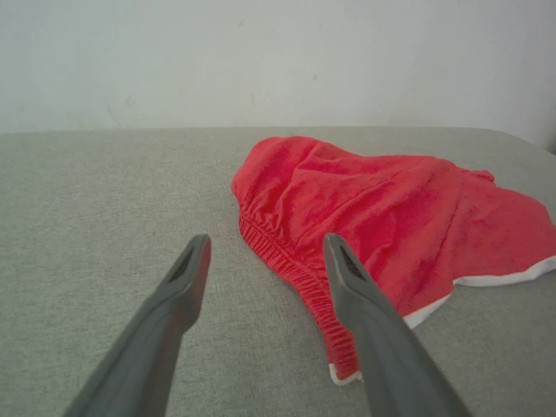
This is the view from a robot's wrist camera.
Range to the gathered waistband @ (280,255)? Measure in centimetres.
The camera is 21 cm from the gathered waistband @ (280,255).
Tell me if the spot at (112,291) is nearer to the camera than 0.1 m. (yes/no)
no
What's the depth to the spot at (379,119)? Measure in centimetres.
69 cm from the camera.
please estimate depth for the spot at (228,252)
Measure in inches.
I'd say 9 in.
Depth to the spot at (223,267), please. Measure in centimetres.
Depth: 21 cm.
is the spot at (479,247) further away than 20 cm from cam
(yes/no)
yes
